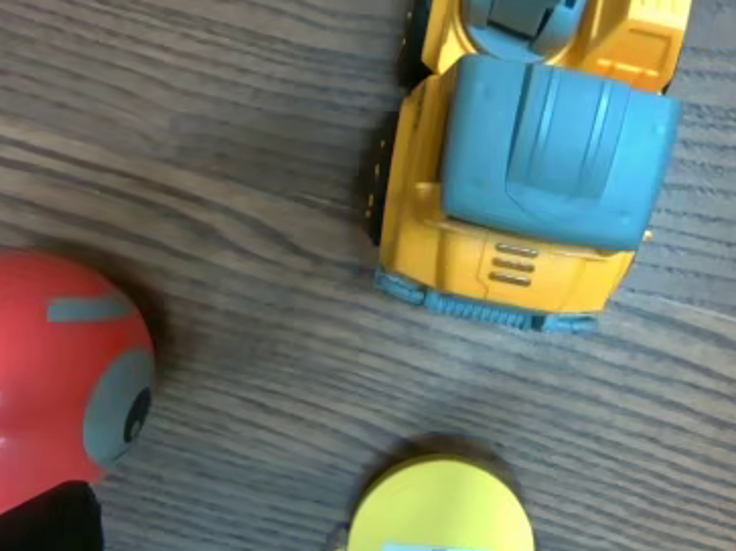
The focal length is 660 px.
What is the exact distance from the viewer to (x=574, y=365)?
7.04 inches

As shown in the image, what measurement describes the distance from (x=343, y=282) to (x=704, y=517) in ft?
0.404

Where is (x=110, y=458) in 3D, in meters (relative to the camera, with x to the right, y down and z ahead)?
(-0.055, 0.039, 0.145)

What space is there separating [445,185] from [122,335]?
0.260 feet

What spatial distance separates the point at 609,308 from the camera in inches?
7.02

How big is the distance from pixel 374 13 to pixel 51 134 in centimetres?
9.1

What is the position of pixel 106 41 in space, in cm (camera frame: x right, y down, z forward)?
(-6.8, -6.2, 18.0)

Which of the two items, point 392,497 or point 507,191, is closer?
point 507,191

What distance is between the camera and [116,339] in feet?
0.478

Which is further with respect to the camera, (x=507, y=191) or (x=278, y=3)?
(x=278, y=3)

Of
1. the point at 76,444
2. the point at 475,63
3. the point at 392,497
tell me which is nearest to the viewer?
the point at 475,63

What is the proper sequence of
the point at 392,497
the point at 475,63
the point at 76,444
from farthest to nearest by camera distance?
1. the point at 392,497
2. the point at 76,444
3. the point at 475,63

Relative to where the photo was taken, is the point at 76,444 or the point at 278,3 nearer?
the point at 76,444

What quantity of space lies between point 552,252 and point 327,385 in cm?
7.8

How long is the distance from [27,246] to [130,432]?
0.066 m

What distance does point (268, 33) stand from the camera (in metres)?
0.178

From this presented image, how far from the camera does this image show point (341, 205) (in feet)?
0.588

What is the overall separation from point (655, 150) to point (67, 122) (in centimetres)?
14.8

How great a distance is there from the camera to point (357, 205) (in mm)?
179

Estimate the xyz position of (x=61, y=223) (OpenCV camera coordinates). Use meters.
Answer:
(-0.081, -0.014, 0.182)

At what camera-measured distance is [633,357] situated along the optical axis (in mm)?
178

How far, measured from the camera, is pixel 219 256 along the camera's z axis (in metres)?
0.181

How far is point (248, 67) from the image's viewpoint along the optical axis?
179 mm
